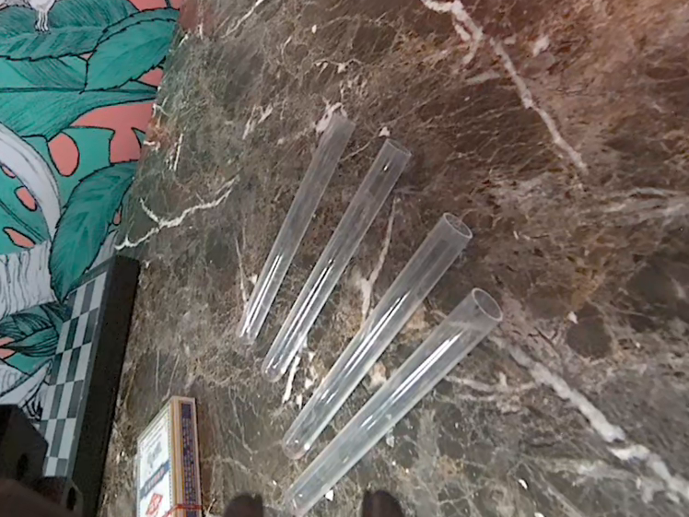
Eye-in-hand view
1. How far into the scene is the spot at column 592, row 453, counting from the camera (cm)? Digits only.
22.0
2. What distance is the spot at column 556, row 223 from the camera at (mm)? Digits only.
245
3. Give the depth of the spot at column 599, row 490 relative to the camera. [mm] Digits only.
217
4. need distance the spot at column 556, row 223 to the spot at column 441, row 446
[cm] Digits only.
9.6
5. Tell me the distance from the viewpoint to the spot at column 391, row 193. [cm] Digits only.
32.6
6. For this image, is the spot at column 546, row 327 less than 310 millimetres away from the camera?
Yes.
